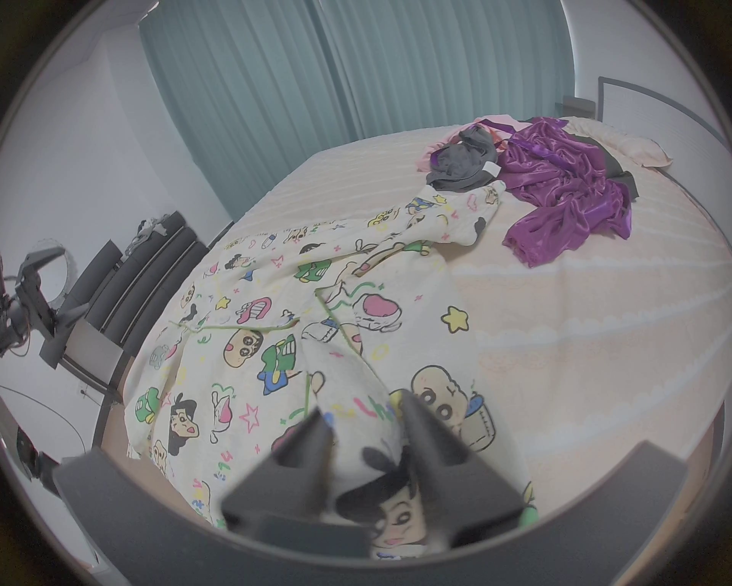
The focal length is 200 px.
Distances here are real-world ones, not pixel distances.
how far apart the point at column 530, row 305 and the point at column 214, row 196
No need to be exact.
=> 2545 mm
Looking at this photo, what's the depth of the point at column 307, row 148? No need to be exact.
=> 1349 mm
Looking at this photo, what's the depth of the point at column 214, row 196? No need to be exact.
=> 1651 mm
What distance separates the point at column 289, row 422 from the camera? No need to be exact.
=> 119 mm
